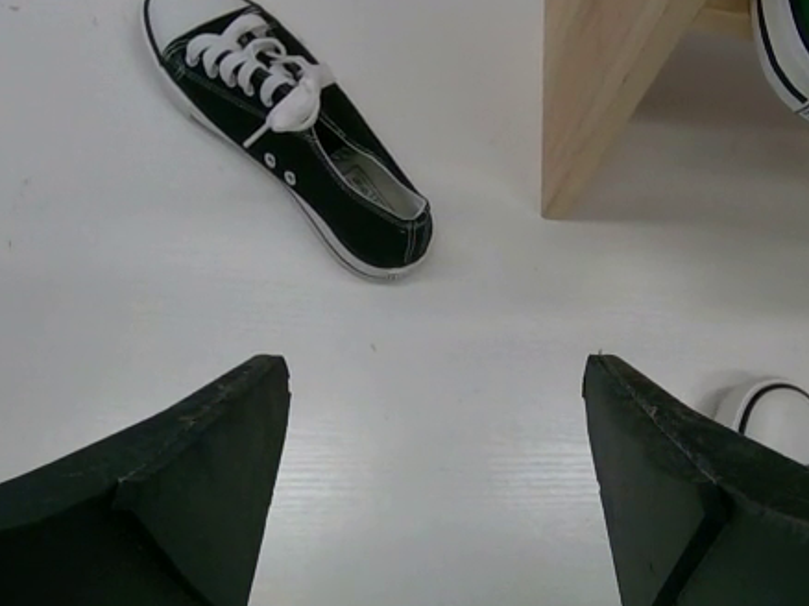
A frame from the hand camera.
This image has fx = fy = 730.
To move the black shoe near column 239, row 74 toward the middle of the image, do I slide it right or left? right
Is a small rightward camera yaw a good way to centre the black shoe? no
